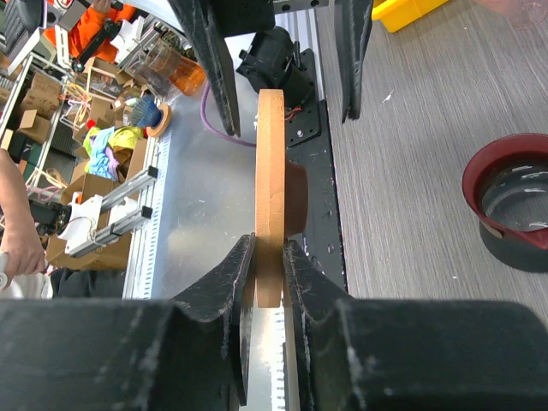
The cup at <509, 199> and the surface at <143, 284> are 70.2 centimeters apart.
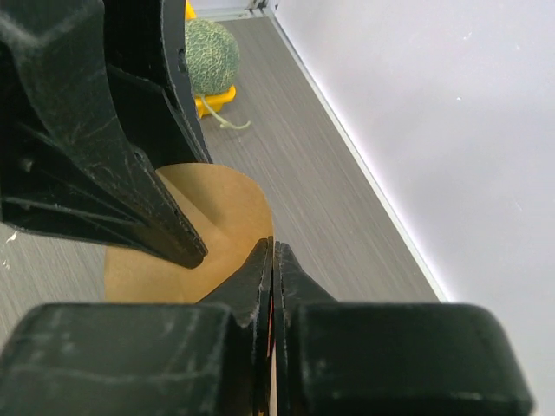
The paper at <208, 234> and the surface at <60, 211> are 6.0 centimeters apart.
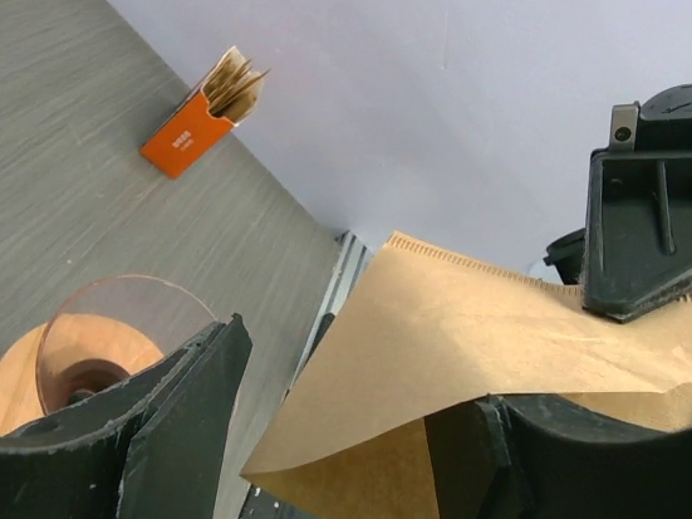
The orange-brown dripper at <75, 368> and the surface at <175, 220> are 33.4 centimeters apart.
